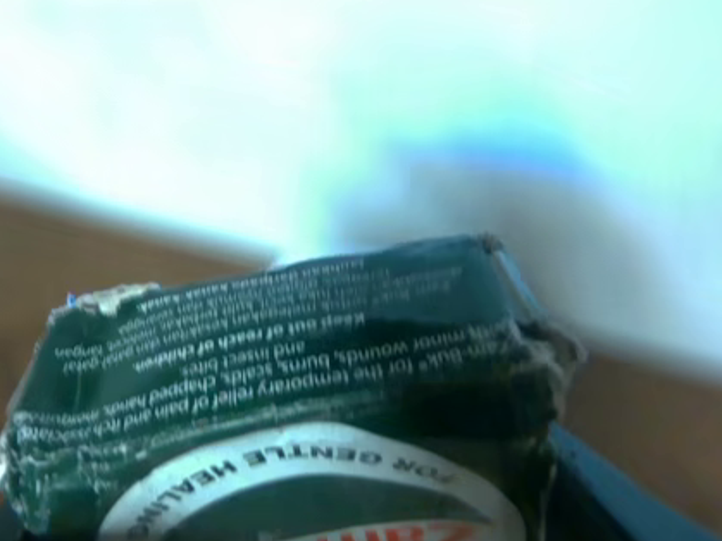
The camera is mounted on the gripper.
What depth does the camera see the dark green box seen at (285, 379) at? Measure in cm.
5.9 cm

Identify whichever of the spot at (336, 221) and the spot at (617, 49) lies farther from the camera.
the spot at (336, 221)

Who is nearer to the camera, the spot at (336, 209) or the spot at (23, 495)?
the spot at (23, 495)

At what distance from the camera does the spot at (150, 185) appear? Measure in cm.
30.4 cm

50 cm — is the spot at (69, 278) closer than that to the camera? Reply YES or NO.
YES

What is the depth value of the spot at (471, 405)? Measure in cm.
5.9 cm

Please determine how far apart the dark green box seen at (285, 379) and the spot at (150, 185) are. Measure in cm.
27.5 cm

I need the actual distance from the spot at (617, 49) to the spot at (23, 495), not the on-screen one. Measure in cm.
19.5 cm

